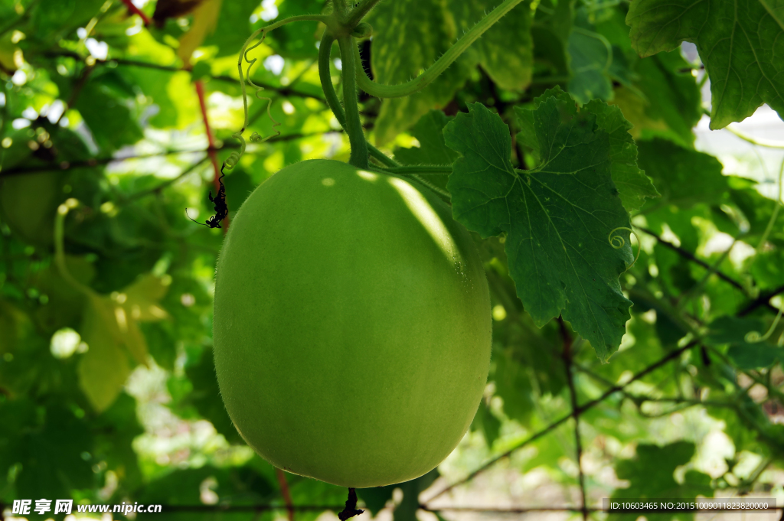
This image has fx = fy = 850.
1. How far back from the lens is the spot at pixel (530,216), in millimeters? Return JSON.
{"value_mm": 544}
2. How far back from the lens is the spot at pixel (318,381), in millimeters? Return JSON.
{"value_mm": 510}
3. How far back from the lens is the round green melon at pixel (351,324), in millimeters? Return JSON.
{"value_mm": 505}
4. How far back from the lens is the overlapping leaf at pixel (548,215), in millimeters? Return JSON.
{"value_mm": 549}
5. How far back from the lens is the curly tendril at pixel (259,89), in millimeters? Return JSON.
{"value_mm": 619}
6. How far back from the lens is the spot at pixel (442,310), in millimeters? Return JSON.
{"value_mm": 526}
